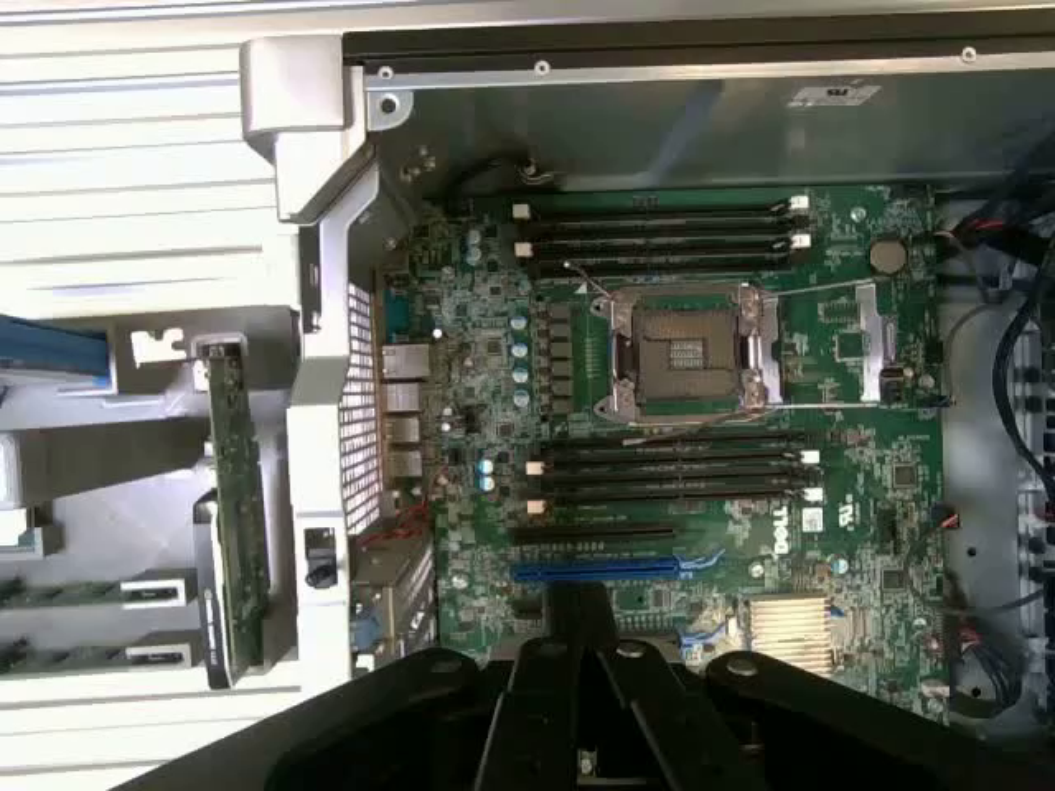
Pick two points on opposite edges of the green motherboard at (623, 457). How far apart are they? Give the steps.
Actual size ≈ 28.4 cm
Opposite edges: (424, 462), (940, 451)
Size in the image = √((940 - 424)² + (462 - 451)²) = 516 px
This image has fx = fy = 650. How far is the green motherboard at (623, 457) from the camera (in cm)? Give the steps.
Depth = focal length · actual size / size in the image = 650 · 28.4 / 516 = 35.8 cm
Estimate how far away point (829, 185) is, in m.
0.354
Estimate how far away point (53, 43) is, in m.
0.379
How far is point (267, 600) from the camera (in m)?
0.348
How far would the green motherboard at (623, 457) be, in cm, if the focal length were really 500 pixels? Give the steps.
Depth = focal length · actual size / size in the image = 500 · 28.4 / 516 = 27.5 cm
